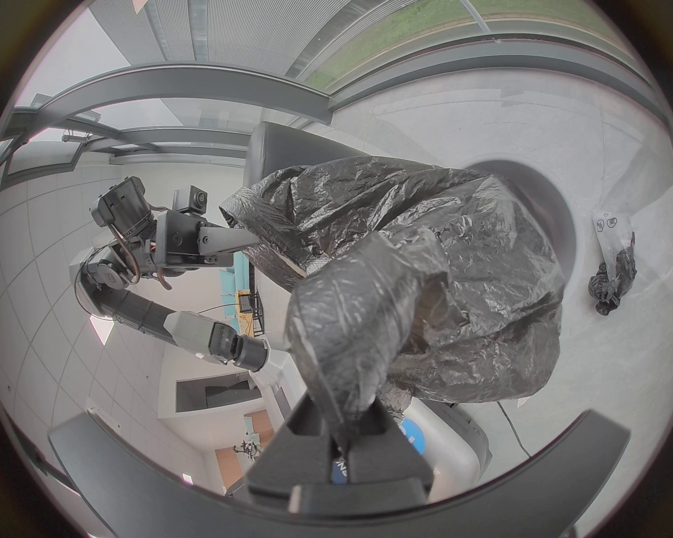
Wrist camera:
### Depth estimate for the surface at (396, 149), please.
About 537 millimeters

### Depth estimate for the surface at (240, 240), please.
About 146 millimeters

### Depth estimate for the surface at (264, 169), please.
About 305 millimeters

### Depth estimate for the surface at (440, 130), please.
About 396 millimeters

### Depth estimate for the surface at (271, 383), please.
About 373 millimeters

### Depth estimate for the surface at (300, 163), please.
About 335 millimeters

